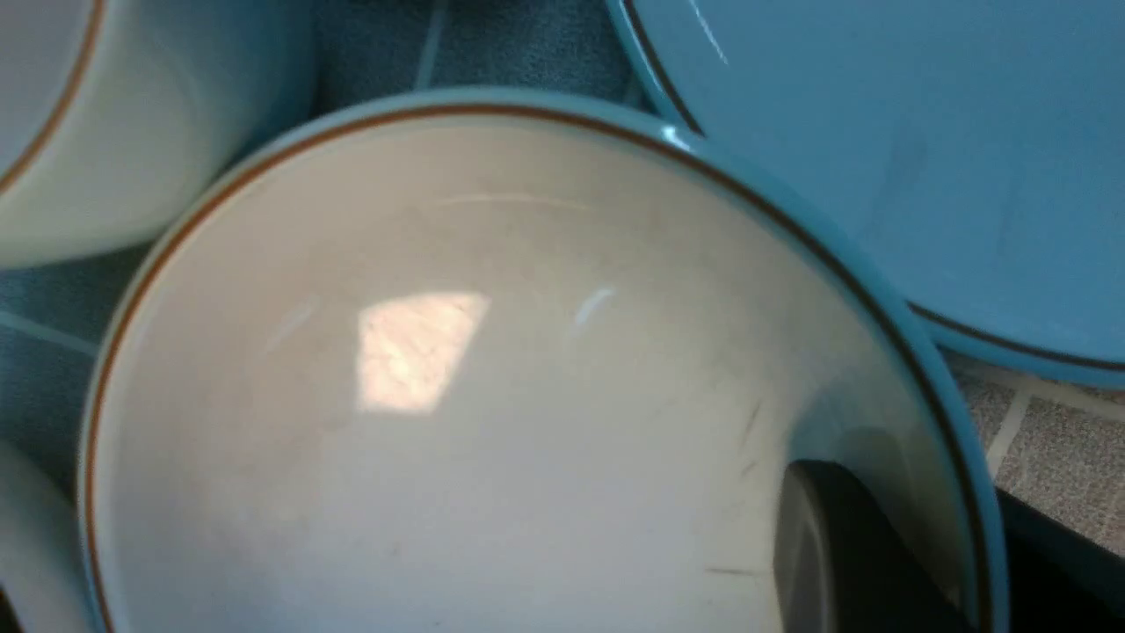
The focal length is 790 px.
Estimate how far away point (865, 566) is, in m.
0.090
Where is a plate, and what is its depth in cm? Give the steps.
Position in the image: (494, 339)
Edges: (99, 361), (940, 360)
Apparent size = √((940 − 99)² + (361 − 360)²) = 841 px
Real size ≈ 12.2 cm
Depth = focal length × real size / apparent size = 790 × 12.2 / 841 = 11.5 cm
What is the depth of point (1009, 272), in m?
0.116
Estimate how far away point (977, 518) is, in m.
0.097
